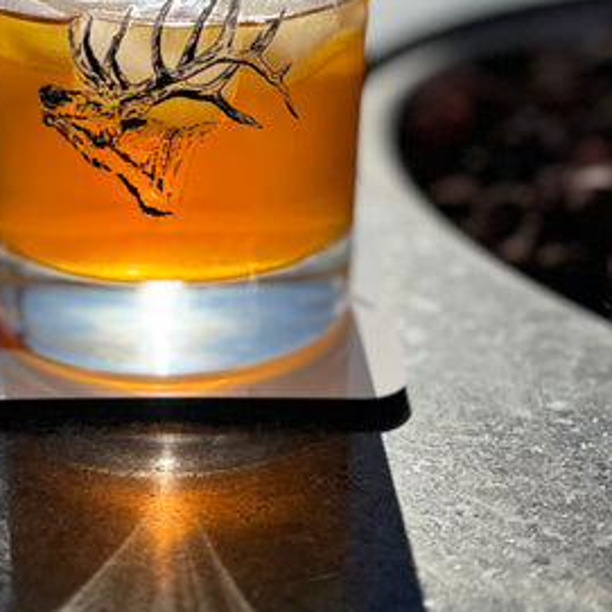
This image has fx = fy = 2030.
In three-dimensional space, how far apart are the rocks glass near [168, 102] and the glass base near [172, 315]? 4.3 cm
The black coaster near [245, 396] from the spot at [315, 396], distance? 1.4 cm
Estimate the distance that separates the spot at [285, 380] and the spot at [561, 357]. 6.0 cm
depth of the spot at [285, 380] 41.1 cm
